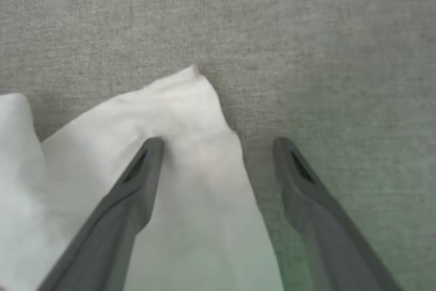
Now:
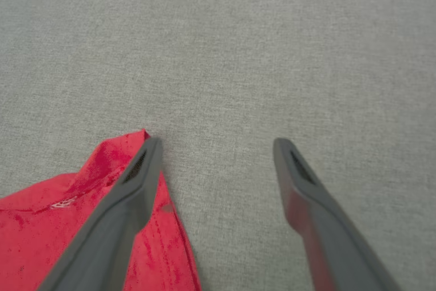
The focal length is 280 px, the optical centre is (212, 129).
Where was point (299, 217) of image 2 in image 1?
on the gripper
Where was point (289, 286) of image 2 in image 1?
[256, 205]
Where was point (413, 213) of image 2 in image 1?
out of view
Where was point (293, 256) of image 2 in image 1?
[255, 158]
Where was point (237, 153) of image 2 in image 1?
[137, 5]
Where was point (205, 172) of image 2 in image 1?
[89, 50]
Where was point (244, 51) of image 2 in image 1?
out of view
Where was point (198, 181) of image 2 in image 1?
[82, 69]
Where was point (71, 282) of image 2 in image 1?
on the gripper
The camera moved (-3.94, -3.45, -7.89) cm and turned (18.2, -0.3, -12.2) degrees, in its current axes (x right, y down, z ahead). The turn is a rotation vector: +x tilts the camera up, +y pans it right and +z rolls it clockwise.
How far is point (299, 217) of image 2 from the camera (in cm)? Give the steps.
Same point in image 1: it moves with the camera, so can't triangulate
Depth: about 8.5 cm
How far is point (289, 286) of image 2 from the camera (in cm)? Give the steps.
Same point in image 1: (256, 205)
Lens distortion: small
With the camera's turn undone = (256, 205) rotated by (-18.2, 0.3, 12.2) degrees = (234, 323)
Shift in x = 234 - 289 = -55 px
Pixels from centre = 234 - 212 = 22 px
Depth = (focal length * move right - pixels from centre * move ahead) / shift = (280 * (-3.94) - 22 * (-7.89)) / (-55) = (-1103.2 - (-173.58)) / (-55) = -929.62 / (-55) = 16.9 cm
